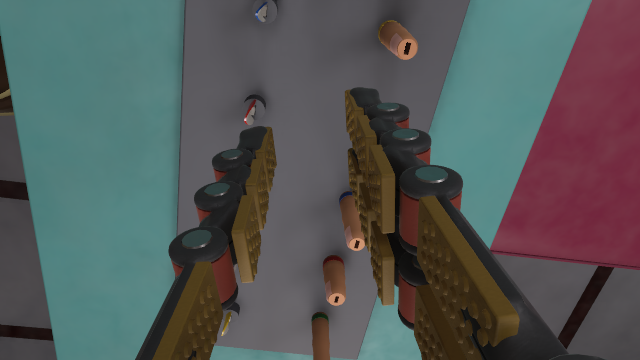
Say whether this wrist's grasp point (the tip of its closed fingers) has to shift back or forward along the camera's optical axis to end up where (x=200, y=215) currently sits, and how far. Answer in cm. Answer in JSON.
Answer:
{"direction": "back", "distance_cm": 3.8}

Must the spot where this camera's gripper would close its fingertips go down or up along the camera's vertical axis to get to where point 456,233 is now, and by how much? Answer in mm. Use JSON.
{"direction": "down", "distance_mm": 17}

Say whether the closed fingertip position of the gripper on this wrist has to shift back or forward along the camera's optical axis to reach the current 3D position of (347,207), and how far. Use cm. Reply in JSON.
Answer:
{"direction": "forward", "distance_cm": 20.3}

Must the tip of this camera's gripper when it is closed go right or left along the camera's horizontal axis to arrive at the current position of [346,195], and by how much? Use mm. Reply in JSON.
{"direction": "right", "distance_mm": 27}

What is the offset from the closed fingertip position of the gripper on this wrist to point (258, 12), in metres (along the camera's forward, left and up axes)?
(0.124, 0.038, 0.106)

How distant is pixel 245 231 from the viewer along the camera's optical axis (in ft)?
0.378

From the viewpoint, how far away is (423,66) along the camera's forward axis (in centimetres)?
34.6

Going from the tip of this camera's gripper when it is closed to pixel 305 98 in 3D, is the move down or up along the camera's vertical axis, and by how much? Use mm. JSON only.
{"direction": "up", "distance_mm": 60}

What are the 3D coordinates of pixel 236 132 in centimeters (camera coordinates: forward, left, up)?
(36.7, 7.1, 4.0)

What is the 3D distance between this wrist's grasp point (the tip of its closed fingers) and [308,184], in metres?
0.224

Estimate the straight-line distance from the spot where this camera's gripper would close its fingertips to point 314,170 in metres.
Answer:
0.217

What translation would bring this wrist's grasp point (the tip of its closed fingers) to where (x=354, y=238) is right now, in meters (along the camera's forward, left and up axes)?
(0.166, -0.030, -0.052)

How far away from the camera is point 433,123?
37.7 centimetres

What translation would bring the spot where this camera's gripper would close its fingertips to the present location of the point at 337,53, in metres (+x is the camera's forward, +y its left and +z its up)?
(0.170, -0.017, 0.092)

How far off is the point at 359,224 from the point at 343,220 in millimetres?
20

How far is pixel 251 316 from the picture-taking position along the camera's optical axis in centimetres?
46.4

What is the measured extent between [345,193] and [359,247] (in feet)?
0.221

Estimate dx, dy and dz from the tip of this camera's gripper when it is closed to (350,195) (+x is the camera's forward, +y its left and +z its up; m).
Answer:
(0.219, -0.031, -0.021)

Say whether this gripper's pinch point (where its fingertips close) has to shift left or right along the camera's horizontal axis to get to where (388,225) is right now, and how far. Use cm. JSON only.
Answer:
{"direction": "right", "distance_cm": 2.1}
